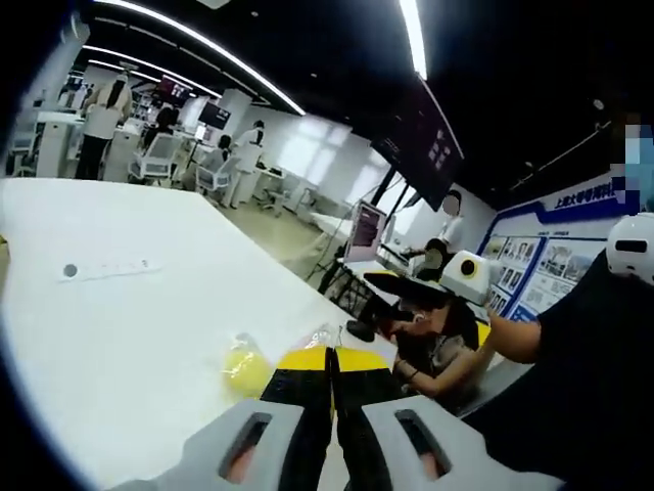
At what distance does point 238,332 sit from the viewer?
383 mm

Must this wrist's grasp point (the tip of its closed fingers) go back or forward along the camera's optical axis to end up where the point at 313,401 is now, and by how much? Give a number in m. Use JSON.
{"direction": "back", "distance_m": 0.066}

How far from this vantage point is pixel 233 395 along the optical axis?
0.25 meters

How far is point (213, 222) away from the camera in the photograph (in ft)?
2.52

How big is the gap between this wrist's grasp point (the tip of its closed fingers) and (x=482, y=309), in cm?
22.2

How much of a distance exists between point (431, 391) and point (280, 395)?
0.80m

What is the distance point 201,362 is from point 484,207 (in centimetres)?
488.8

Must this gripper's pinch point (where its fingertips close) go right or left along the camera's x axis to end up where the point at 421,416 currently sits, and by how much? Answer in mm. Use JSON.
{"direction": "right", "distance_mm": 28}

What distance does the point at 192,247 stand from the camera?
549 mm

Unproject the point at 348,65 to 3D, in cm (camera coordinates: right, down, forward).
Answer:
(26.6, -261.9, 234.7)

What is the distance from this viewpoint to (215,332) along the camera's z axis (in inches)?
13.59

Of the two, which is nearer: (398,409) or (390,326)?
(398,409)

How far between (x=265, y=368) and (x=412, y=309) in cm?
24.8

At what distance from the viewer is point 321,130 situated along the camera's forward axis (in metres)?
4.85

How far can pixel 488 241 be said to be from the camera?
10.625ft

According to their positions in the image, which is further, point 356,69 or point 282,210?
point 282,210

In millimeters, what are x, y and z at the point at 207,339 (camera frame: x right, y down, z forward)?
(-224, 171, 322)

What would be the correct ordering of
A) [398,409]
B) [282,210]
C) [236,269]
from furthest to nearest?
[282,210]
[236,269]
[398,409]

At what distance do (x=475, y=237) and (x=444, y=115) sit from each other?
3931 mm

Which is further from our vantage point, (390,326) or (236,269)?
(390,326)

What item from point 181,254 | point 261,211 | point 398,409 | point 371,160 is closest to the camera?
point 398,409

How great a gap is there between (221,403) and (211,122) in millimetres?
3684

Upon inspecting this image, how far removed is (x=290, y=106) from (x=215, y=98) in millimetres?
2558

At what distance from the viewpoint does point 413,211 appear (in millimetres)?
4270

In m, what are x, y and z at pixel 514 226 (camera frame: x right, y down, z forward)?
(2.801, -0.288, 2.401)

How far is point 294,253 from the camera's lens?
10.139 ft

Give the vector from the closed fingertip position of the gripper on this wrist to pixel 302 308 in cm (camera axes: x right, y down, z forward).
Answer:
(-7.6, 12.6, 46.4)
